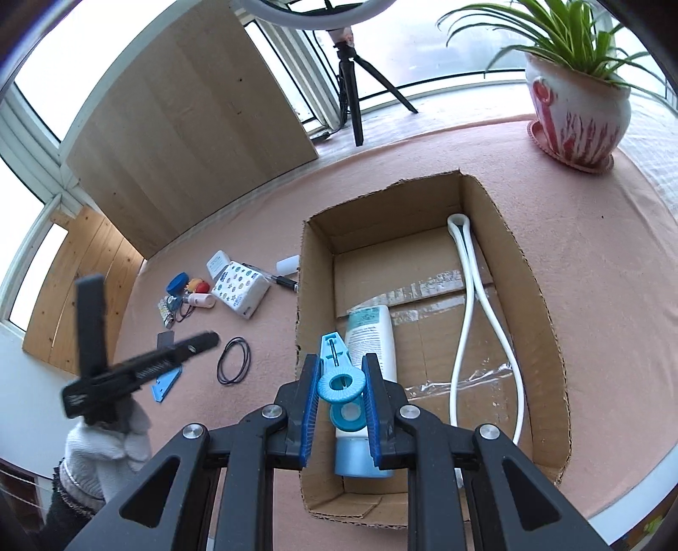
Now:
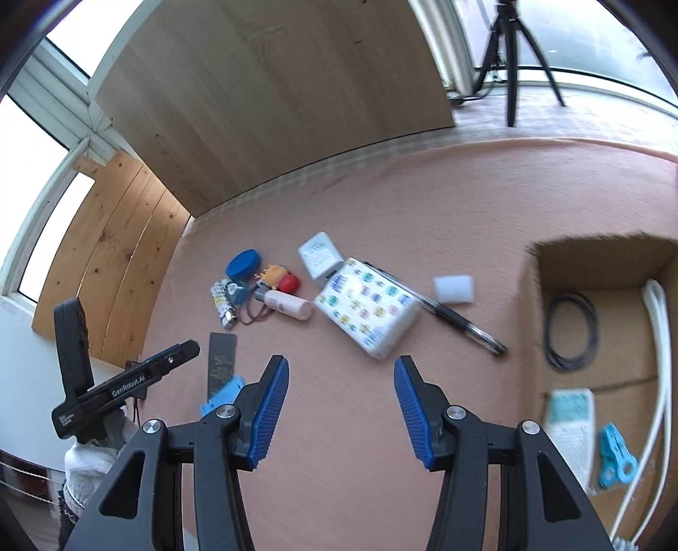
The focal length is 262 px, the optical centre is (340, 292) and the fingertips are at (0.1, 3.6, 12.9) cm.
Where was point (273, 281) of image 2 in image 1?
[193, 287]
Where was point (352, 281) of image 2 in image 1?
[230, 273]
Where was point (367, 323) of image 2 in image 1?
[234, 293]
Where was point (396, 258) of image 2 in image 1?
[262, 257]
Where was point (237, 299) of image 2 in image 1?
[173, 306]
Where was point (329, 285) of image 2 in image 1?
[219, 279]
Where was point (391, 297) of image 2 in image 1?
[247, 276]
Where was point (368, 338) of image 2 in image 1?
[235, 302]
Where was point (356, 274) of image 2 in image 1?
[232, 269]
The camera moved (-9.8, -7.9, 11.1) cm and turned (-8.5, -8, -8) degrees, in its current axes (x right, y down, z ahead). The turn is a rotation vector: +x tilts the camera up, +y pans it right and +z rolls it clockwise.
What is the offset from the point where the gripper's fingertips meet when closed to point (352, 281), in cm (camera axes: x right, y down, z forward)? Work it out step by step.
In image 1: (230, 273)
Lens distortion: too large to triangulate
Depth by eye ≈ 21.1 cm
Right of the camera = (x - centre x) × depth / focal length = (352 - 340) × 21.1 / 262 = 1.0 cm
Down from the camera = (y - centre y) × depth / focal length = (281 - 292) × 21.1 / 262 = -0.9 cm
Offset = (right, down, depth) - fingertips = (1.0, -0.9, 21.1) - (0.1, 3.6, 12.9) = (0.9, -4.5, 8.2) cm
Between the fingers? no
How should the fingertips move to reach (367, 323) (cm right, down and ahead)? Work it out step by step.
In image 1: (234, 293)
Lens distortion: too large to triangulate
Depth by eye ≈ 19.0 cm
Right of the camera = (x - centre x) × depth / focal length = (367 - 340) × 19.0 / 262 = 2.0 cm
Down from the camera = (y - centre y) × depth / focal length = (323 - 292) × 19.0 / 262 = 2.2 cm
Offset = (right, down, depth) - fingertips = (2.0, 2.2, 19.0) - (0.1, 3.6, 12.9) = (1.9, -1.4, 6.1) cm
Between the fingers? no
